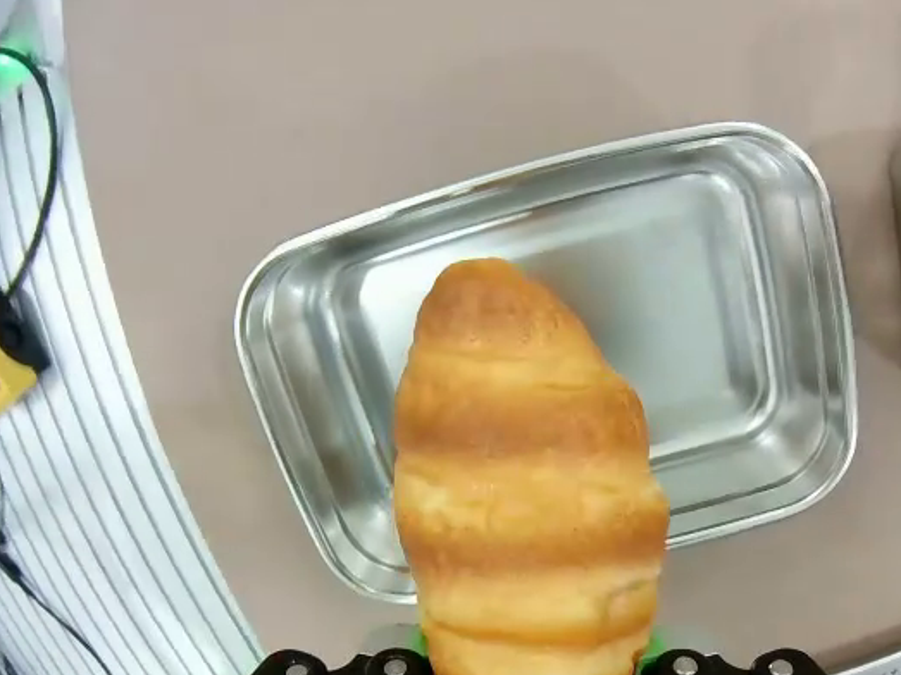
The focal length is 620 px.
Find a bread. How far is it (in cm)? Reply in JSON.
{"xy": [529, 503], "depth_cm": 10.0}
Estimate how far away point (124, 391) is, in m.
0.395
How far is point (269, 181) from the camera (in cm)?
21.6
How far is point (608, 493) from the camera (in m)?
0.104
